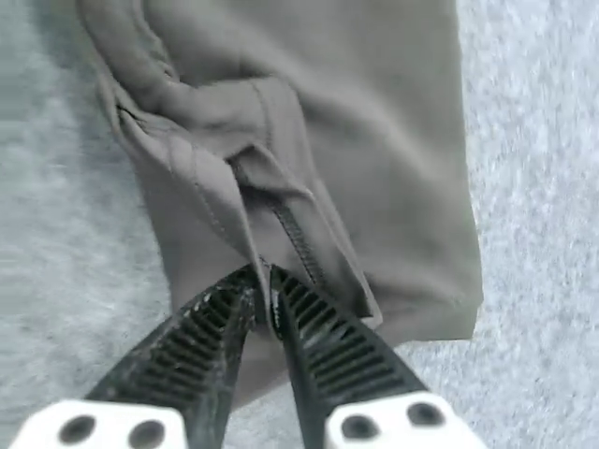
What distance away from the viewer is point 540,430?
0.29 meters

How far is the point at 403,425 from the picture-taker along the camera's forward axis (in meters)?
0.07

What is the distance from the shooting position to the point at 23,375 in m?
0.17

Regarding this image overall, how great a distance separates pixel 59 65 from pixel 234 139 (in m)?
0.06

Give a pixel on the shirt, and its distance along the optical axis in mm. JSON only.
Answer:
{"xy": [375, 140], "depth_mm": 178}

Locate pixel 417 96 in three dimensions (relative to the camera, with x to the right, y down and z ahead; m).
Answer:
(0.054, -0.053, 0.184)

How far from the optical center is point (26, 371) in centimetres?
16.5

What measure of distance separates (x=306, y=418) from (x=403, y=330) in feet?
0.41

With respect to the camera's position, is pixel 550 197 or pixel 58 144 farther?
pixel 550 197

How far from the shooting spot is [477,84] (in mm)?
204

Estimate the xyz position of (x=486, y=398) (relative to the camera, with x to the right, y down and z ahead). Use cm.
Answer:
(11.7, 11.0, 26.0)

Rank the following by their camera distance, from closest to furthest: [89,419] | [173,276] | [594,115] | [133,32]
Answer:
[89,419] < [133,32] < [173,276] < [594,115]

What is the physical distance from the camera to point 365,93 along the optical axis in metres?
0.17

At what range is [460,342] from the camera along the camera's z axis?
0.790 feet

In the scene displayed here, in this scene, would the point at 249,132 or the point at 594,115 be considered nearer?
the point at 249,132

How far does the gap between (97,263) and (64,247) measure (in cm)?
1.3

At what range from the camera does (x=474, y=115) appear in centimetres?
20.7

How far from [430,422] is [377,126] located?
0.13 metres
